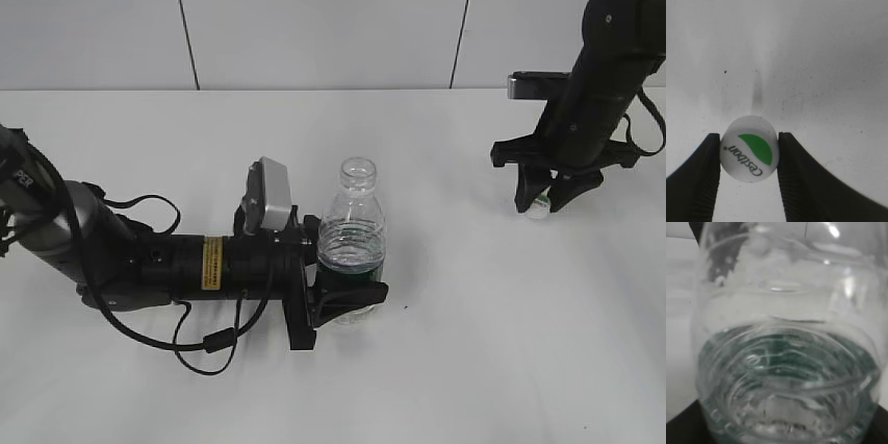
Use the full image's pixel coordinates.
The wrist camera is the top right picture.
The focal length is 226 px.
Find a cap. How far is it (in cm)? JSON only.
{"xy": [750, 155], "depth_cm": 11.2}
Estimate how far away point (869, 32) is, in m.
0.13
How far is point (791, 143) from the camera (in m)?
0.10
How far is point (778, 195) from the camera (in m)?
0.17
